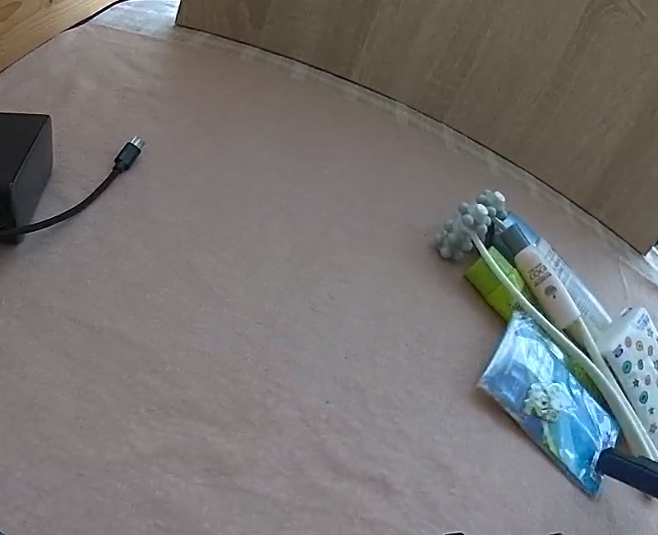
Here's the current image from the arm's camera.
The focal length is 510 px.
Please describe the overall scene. A brownish-pink covered surface is mostly empty in the middle, with a wooden panel along the back. A black box with a short black cable sits at the left, and a pile of small items, including a shiny blue packet and a white tube, lies at the right.
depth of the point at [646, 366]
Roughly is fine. 28 cm
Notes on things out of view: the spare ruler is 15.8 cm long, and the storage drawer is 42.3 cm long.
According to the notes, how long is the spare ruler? The spare ruler is 15.8 cm long.
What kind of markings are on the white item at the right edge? It is covered in small scattered coloured shapes.
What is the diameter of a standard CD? A standard CD is 12 cm across.
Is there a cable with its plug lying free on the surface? Yes, there is.
